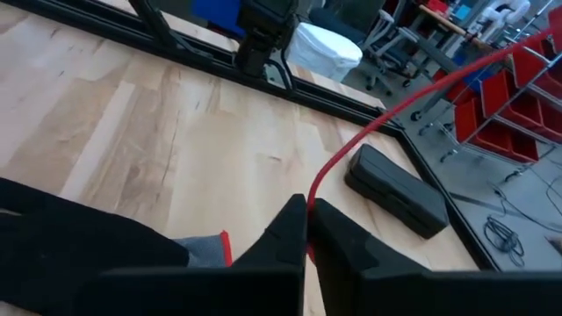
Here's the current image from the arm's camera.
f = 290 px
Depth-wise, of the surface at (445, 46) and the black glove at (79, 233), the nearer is the black glove at (79, 233).
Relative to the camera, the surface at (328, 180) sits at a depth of 41.4 cm.
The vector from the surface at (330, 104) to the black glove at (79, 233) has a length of 46.0 cm.
